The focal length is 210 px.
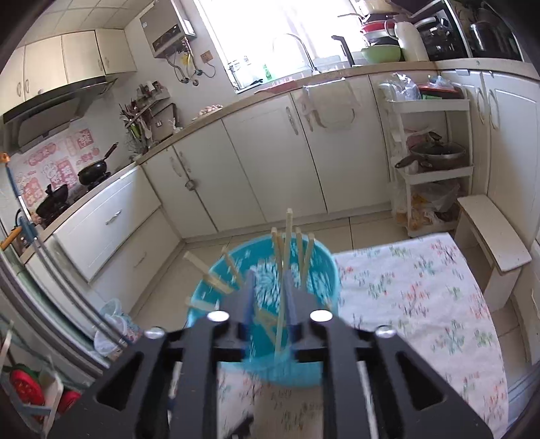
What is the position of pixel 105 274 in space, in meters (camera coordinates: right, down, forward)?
(-0.940, 0.273, 0.886)

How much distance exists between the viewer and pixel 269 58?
112.2cm

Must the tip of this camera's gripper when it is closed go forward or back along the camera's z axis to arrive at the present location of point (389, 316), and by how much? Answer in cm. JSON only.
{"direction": "forward", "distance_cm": 10.3}

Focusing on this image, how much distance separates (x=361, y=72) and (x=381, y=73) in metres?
0.096

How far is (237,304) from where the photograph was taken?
3.64 inches

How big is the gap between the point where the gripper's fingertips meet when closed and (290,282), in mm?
20

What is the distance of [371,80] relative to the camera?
2.177ft

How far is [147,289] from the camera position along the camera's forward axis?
1171 millimetres

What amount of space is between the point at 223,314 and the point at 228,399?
0.240 metres

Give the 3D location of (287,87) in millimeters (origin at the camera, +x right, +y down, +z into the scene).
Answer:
(76, -626, 785)

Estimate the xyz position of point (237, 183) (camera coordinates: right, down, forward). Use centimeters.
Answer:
(-18.5, -24.0, 115.1)

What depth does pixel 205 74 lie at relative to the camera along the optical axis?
48.33 inches

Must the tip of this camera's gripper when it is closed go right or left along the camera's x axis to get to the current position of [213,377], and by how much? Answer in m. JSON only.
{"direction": "left", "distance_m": 0.019}

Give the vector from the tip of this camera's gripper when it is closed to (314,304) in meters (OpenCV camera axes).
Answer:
(0.019, 0.000, -0.040)

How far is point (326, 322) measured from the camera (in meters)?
0.074

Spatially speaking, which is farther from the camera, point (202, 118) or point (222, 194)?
point (222, 194)

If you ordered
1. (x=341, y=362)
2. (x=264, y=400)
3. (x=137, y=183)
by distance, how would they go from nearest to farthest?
(x=341, y=362) → (x=264, y=400) → (x=137, y=183)

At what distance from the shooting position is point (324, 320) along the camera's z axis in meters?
0.075

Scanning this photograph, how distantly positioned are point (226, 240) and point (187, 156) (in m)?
0.626

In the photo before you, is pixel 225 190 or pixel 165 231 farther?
pixel 165 231

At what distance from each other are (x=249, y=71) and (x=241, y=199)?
986mm

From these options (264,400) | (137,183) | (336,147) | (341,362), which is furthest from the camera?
(137,183)

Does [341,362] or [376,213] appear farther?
[376,213]

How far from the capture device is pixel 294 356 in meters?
0.067

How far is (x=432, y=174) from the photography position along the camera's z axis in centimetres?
59.9

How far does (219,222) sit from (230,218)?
0.298 feet

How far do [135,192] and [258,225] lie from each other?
854 millimetres
